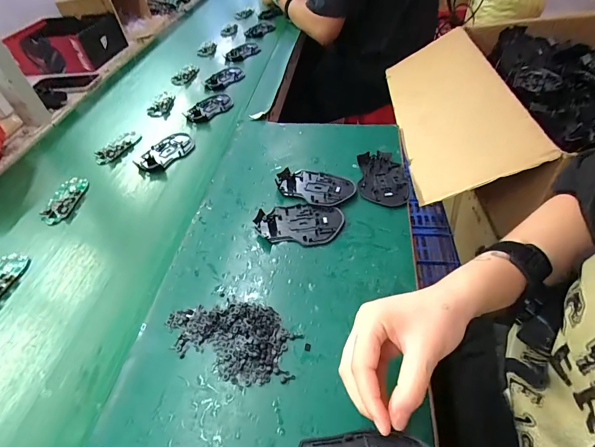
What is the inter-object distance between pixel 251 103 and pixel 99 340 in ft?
1.948

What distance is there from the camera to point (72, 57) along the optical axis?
0.882 m

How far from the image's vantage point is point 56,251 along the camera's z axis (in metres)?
0.473

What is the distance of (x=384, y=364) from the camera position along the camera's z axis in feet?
1.035

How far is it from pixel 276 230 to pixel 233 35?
80.8 cm

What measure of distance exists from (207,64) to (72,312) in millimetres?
755

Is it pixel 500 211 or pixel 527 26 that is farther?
pixel 527 26

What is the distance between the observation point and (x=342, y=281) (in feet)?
1.327

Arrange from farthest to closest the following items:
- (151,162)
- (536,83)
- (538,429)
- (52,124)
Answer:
(52,124) → (536,83) → (151,162) → (538,429)

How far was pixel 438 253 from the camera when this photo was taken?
2.781ft

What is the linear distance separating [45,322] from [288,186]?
345 millimetres

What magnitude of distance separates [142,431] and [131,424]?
13 millimetres

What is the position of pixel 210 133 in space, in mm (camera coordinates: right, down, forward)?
(-170, -177, 677)

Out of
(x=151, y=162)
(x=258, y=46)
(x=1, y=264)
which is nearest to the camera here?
(x=1, y=264)

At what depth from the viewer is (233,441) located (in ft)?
0.982

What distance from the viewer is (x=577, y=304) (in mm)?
259

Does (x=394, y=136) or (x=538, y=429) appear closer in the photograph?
(x=538, y=429)

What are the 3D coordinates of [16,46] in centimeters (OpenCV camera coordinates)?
(-70.9, -44.8, 87.3)

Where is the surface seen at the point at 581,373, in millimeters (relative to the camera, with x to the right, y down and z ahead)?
(207, 109, 252)

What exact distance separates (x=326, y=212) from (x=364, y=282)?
4.82 inches

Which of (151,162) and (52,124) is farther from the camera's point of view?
(52,124)

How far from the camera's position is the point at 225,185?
21.30 inches

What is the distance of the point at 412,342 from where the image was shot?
0.265m
